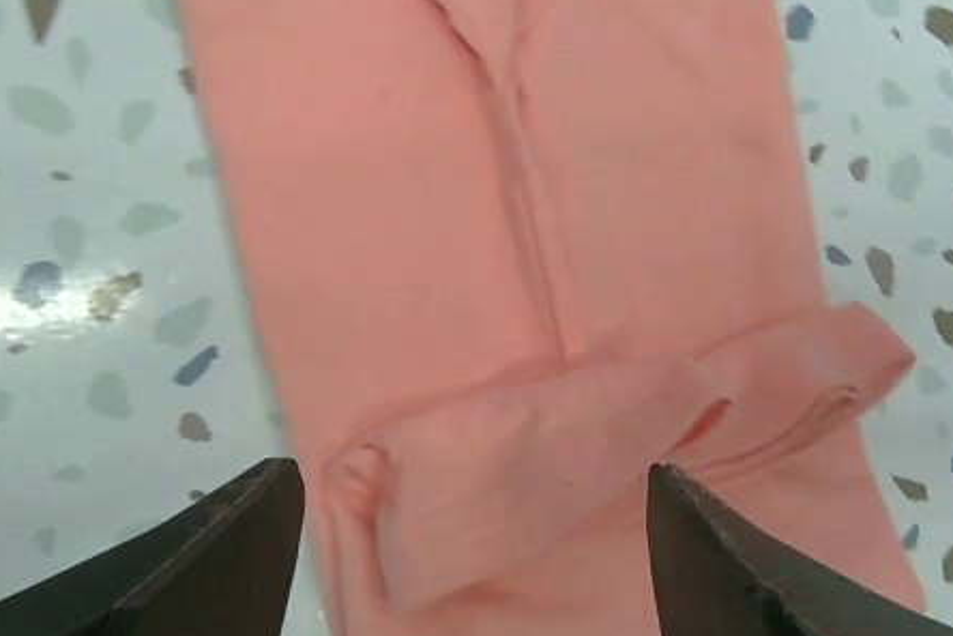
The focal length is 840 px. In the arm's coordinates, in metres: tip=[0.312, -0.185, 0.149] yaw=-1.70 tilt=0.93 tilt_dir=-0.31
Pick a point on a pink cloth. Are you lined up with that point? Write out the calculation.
Pink cloth: pixel (488, 39)
Where the gripper would land if lowered straight down: (399, 443)
Gap right in the picture ≈ 0.032 m
Gap up in the picture ≈ 0.141 m
Picture right, in the arm's axes = (cos(yaw), sin(yaw)) = (cos(-1.70), sin(-1.70)) = (-0.129, -0.992)
Picture up, in the arm's axes = (-sin(yaw), cos(yaw)) = (0.992, -0.129)
Move = gap right * picture right + gap up * picture up = 0.032 * (-0.129, -0.992) + 0.141 * (0.992, -0.129) = (0.136, -0.050) m
New position = tip + move = (0.312, -0.185) + (0.136, -0.050) = (0.448, -0.235) m
Length of the move = sqrt(0.136^2 + (-0.050)^2) = 0.145 m
Lined up (within 0.02 m)? 0.145 >= 0.02, so no
